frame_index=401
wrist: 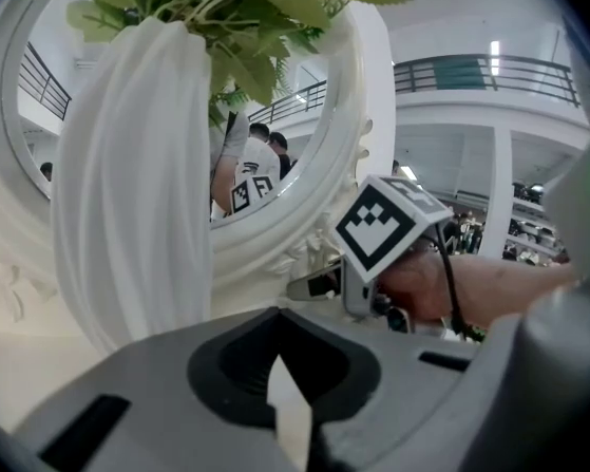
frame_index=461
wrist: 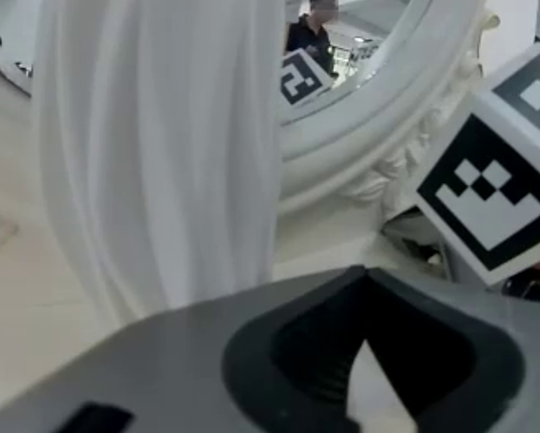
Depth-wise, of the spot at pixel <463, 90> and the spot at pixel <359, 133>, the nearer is the spot at pixel <359, 133>.
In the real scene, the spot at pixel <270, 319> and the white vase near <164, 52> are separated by 72 mm, point to point.
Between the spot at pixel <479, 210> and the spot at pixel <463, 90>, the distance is 208 mm.
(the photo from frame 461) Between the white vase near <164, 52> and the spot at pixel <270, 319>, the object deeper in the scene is the spot at pixel <270, 319>.
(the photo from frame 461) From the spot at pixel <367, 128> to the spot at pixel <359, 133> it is 8 mm.
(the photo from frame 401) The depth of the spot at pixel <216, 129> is 169 mm.
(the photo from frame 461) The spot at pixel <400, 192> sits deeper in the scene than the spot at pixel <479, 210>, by 147 mm.
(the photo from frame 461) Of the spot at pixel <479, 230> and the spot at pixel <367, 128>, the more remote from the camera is the spot at pixel <367, 128>.
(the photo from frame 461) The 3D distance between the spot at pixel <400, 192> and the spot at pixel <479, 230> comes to 152 mm.
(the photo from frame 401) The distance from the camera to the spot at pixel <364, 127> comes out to 245 mm.
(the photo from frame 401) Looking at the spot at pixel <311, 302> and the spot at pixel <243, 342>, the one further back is the spot at pixel <311, 302>.
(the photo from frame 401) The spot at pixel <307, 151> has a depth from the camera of 226 mm.
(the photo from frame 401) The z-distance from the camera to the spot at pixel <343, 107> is 217 mm.
